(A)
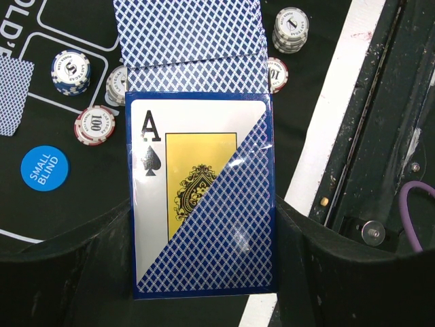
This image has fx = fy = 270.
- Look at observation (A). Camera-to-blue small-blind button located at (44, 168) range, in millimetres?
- Looks like 291 mm.
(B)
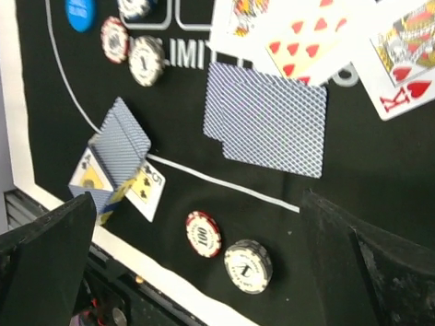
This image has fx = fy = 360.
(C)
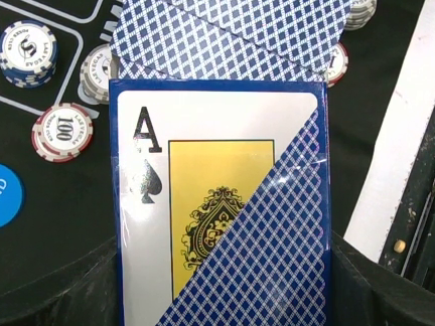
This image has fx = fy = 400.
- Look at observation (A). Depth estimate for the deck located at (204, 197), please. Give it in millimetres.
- Estimated at 115 mm.
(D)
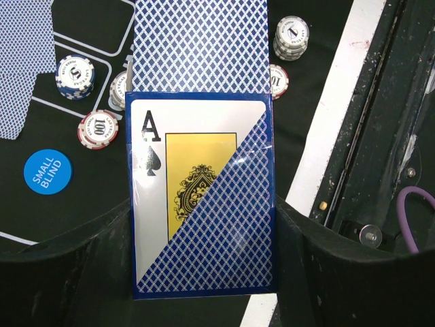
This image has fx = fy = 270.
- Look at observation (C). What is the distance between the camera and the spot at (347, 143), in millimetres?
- 318 mm.
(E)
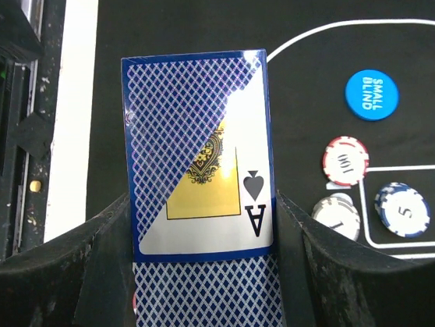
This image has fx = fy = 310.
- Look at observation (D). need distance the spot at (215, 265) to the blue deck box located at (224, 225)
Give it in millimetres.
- Around 18 mm, point to point.
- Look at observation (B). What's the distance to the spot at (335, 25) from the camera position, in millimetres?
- Depth: 221 mm.
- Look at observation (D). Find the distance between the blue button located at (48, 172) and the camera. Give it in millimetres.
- Its depth is about 293 mm.
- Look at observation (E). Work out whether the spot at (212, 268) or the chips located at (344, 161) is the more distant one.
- The chips located at (344, 161) are farther.
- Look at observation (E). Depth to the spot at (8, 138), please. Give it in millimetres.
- 283 mm, roughly.
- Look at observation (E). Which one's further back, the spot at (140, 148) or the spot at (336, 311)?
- The spot at (140, 148) lies farther out.
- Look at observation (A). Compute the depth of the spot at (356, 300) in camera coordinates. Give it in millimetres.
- The camera is 53 mm from the spot at (356, 300).
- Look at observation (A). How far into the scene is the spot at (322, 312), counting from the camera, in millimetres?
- The depth is 69 mm.
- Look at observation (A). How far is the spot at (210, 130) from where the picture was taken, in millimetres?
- Depth: 115 mm.
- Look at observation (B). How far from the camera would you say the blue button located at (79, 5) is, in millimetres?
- Approximately 382 mm.
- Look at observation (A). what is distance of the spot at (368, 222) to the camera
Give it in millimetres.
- I'd say 315 mm.
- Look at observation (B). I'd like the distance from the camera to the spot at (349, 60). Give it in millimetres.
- Close to 221 mm.
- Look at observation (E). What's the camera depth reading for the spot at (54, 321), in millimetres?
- Approximately 68 mm.
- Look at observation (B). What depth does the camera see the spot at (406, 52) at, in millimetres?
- Close to 200 mm.
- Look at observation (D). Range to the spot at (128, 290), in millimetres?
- I'd say 110 mm.
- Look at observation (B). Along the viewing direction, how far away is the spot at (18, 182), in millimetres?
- 630 mm, roughly.
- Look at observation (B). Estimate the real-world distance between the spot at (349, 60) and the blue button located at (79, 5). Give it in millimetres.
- Estimated: 301 mm.
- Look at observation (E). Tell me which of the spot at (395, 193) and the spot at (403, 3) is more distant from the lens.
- The more distant is the spot at (403, 3).
